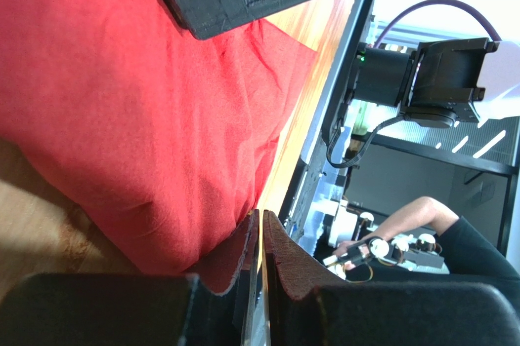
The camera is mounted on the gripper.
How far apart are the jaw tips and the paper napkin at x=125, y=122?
Approximately 9.6 centimeters

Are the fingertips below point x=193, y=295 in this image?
No

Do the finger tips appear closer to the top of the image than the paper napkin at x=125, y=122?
No

